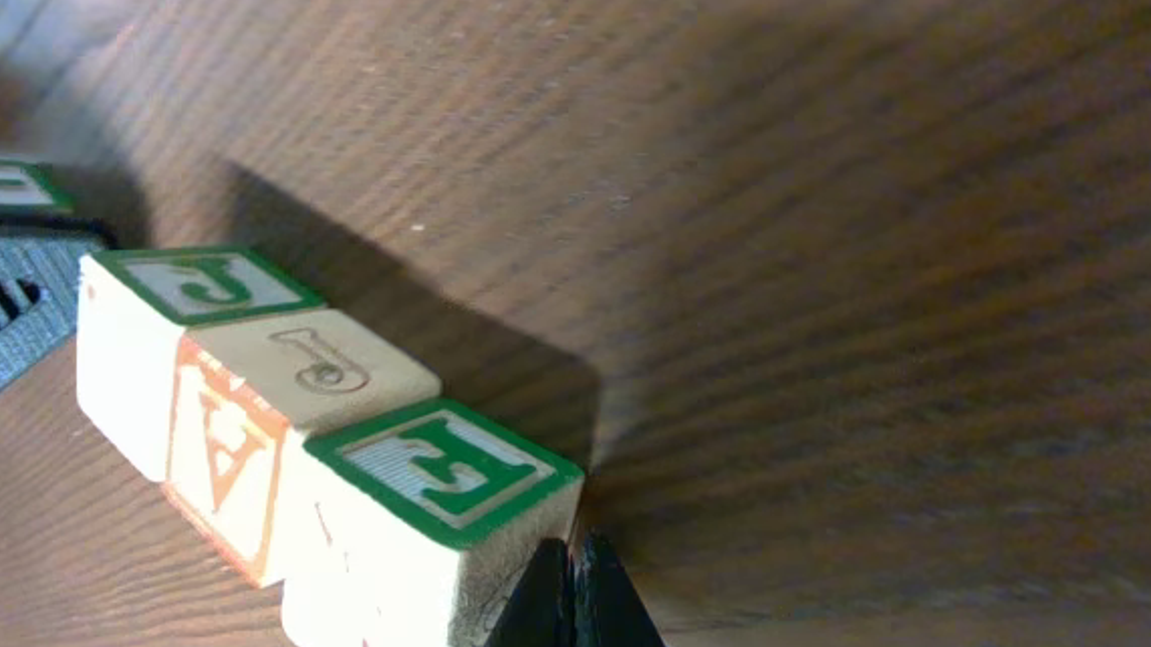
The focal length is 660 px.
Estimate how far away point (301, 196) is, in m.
0.121
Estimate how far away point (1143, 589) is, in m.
0.064
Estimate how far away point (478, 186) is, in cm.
9.9
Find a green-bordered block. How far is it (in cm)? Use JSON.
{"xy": [154, 293], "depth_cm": 10.4}
